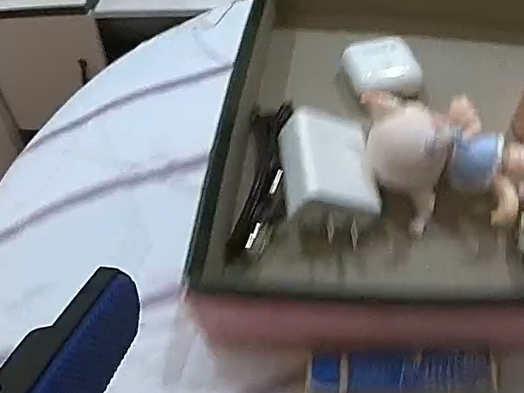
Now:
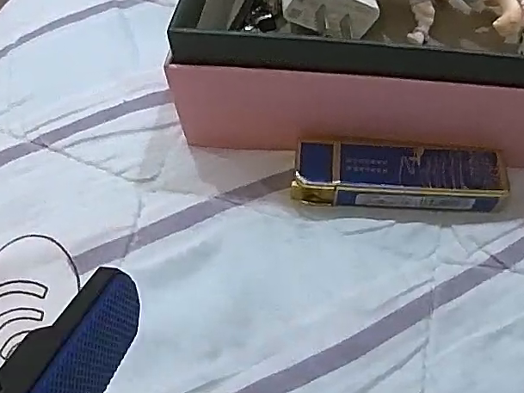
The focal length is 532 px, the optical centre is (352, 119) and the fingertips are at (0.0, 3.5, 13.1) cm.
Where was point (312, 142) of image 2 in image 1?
[322, 352]
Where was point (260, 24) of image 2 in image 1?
[267, 221]
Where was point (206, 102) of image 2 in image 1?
[224, 320]
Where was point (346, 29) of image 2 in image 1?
[349, 228]
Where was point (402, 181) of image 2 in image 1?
[403, 386]
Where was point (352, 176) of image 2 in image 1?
[358, 386]
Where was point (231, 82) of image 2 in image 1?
[246, 310]
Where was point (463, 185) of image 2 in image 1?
[457, 382]
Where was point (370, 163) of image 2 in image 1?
[374, 373]
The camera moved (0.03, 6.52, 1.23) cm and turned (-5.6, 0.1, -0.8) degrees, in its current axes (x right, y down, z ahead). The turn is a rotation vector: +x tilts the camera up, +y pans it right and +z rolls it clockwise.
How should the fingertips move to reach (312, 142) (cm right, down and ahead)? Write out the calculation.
Match in image 1: (322, 352)
Lens distortion: too large to triangulate
Depth by eye: about 19.6 cm
Right of the camera = (x - centre x) * depth / focal length = (312 - 352) * 19.6 / 532 = -1.5 cm
Down from the camera = (y - centre y) * depth / focal length = (142 - 119) * 19.6 / 532 = 0.8 cm
Offset = (right, down, depth) - fingertips = (-1.5, 0.8, 19.6) - (0.0, 3.5, 13.1) = (-1.5, -2.7, 6.5) cm
Between the fingers? no
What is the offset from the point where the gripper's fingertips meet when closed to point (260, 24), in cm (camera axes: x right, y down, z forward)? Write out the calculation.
Match in image 1: (267, 221)
Lens distortion: small
Without the rotation = (267, 221) rotated by (5.6, -0.1, 0.8) degrees = (266, 167)
Shift in y = 167 - 24 = 143 px
Pixels from centre = 167 - 119 = 48 px
Depth = (focal length * move down - pixels from centre * move ahead) / shift = (532 * 6.52 - 48 * 1.23) / 143 = (3468.64 - 59.04) / 143 = 3409.6 / 143 = 23.8 cm
Right of the camera = (x - centre x) * depth / focal length = (260 - 352) * 23.8 / 532 = -4.1 cm
Down from the camera = (y - centre y) * depth / focal length = (24 - 119) * 23.8 / 532 = -4.2 cm
Offset = (right, down, depth) - fingertips = (-4.1, -4.2, 23.8) - (0.0, 3.5, 13.1) = (-4.1, -7.7, 10.7) cm
Between the fingers? no
